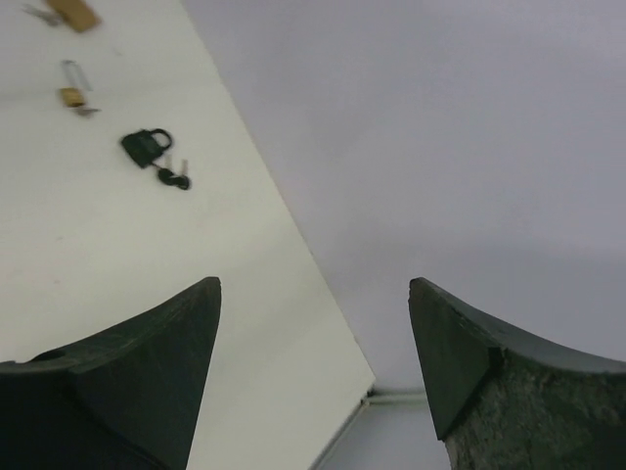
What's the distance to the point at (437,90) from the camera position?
Estimated at 57.7 centimetres.
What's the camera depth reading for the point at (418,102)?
Roughly 60.0 centimetres.
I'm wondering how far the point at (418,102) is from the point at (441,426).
roughly 57.3 centimetres
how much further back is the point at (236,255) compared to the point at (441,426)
Roughly 60.8 centimetres farther from the camera.
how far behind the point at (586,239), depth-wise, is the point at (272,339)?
Roughly 18.7 centimetres.
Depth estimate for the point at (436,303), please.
11.6 centimetres.
